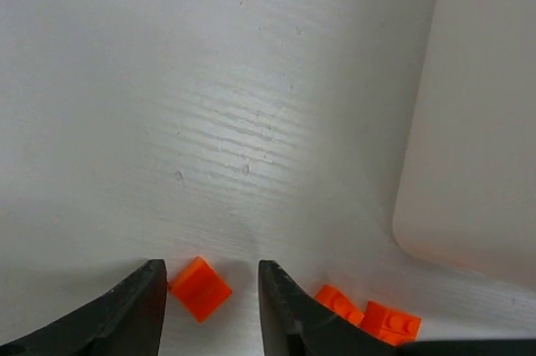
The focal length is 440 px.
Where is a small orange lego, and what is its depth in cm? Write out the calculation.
Pixel: (394, 327)
Opposite edges: (364, 316), (416, 334)
Span in the image = √((416 − 364)² + (334 − 316)²) = 55 px
Actual span ≈ 2.0 cm
Distance = focal length × actual span / span in the image = 440 × 2.0 / 55 = 16.0 cm
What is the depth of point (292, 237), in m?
0.163
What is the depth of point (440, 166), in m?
0.144
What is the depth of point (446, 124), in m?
0.145
